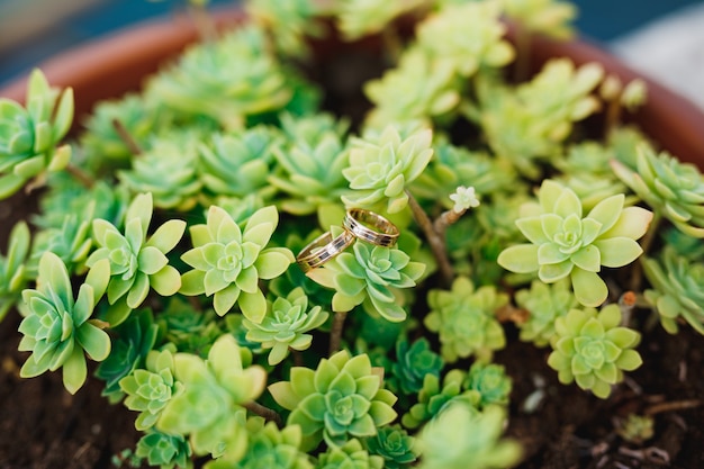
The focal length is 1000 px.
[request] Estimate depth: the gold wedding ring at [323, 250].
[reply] 33.1 centimetres
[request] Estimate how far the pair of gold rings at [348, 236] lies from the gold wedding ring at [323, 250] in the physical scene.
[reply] 0.9 centimetres
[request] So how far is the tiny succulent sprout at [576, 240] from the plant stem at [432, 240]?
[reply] 5.6 centimetres
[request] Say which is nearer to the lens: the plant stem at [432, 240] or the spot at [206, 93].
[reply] the plant stem at [432, 240]
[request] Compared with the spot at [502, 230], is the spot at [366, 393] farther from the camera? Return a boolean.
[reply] false
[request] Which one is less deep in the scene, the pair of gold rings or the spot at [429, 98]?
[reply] the pair of gold rings
